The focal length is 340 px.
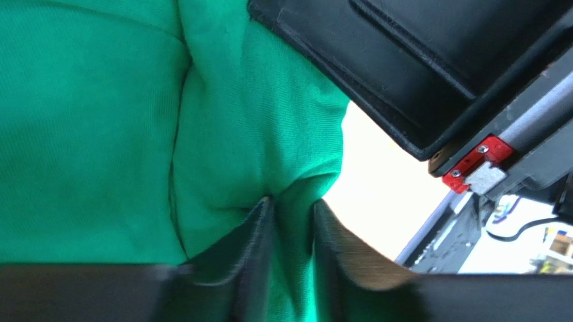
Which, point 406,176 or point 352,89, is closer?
point 352,89

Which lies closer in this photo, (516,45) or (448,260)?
(516,45)

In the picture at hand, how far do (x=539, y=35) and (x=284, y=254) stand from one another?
10.7 cm

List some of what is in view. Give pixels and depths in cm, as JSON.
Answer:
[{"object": "green t-shirt", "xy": [76, 130], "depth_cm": 12.2}]

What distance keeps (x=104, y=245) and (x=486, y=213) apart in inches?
18.89

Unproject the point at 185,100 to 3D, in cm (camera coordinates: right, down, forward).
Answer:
(-4.2, -2.5, 13.9)

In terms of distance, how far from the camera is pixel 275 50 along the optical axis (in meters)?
0.12

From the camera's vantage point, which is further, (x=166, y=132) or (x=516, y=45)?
(x=166, y=132)

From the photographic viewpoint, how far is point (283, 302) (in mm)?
127

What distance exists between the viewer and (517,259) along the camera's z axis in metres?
0.70

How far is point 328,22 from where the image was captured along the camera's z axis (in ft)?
0.36

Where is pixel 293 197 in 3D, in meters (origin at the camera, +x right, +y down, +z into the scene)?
(0.003, 0.014, 0.130)

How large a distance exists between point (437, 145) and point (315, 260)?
60 mm

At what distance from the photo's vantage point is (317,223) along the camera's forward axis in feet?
0.38

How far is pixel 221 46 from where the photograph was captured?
0.12 meters

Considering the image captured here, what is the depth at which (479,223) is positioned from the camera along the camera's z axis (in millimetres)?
459

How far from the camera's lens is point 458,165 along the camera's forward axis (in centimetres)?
10.5
